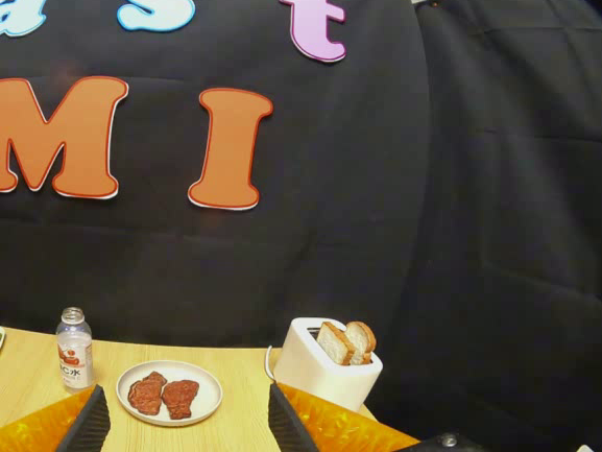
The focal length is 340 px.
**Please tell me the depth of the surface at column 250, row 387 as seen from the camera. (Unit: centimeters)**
around 59.4 cm

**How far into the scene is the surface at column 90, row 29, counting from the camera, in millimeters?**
around 521 mm

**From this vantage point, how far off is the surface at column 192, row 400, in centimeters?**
around 50.1 cm

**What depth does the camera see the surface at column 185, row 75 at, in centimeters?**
around 63.2 cm

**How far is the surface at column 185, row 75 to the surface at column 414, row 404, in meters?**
around 1.105 m

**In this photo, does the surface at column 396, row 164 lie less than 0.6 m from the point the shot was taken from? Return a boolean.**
false

